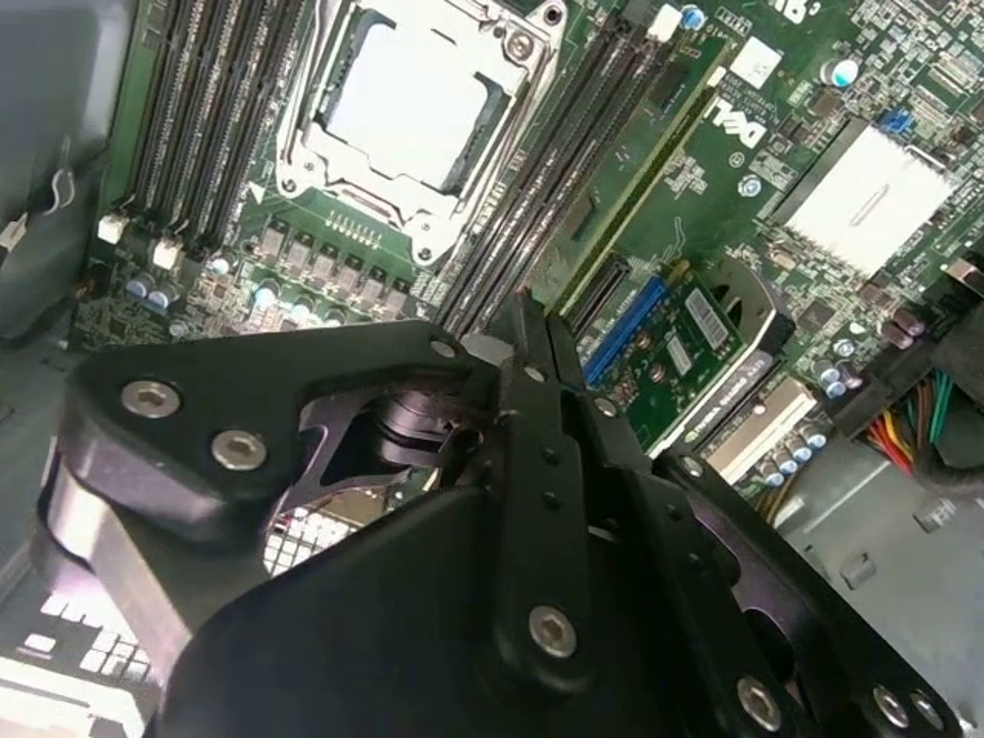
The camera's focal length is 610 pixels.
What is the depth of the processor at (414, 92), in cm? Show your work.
True size ~ 4.7 cm
Edge pixels: (376, 170), (441, 40)
Size in the image = sqrt((441 - 376)**2 + (170 - 40)**2) = 145 px
Distance from the camera = focal length * true size / size in the image = 610 * 4.7 / 145 = 19.8 cm
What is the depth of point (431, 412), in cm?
11.7
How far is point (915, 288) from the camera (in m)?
0.244
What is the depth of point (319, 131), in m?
0.208
